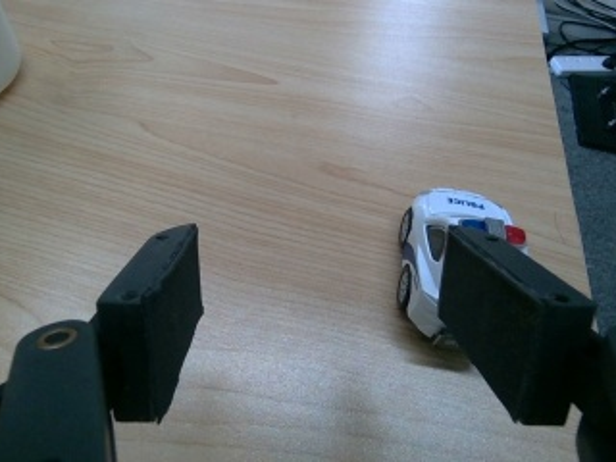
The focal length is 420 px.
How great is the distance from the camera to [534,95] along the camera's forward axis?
24.0cm

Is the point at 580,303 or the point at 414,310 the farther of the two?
the point at 414,310

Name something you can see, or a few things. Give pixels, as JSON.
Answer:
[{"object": "toy police car", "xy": [439, 253]}]

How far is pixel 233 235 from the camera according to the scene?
17.1 cm

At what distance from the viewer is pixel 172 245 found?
0.290ft

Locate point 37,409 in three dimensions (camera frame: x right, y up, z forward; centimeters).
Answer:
(-3.4, -2.3, 5.1)

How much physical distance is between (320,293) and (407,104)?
12.1 cm

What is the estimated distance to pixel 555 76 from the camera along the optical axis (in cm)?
132.0

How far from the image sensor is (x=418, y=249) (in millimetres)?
150

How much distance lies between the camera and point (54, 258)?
157 mm

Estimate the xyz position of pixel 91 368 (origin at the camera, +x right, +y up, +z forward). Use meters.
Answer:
(-0.031, -0.020, 0.058)

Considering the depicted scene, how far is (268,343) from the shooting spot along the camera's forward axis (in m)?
0.148

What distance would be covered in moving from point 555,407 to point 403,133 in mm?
160

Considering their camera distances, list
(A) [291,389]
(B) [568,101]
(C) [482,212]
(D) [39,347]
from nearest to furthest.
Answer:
(D) [39,347] < (A) [291,389] < (C) [482,212] < (B) [568,101]

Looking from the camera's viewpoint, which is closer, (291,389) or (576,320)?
(576,320)

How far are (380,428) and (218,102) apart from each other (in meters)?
0.166

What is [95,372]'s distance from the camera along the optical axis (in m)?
0.058

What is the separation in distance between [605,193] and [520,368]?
123.3 centimetres
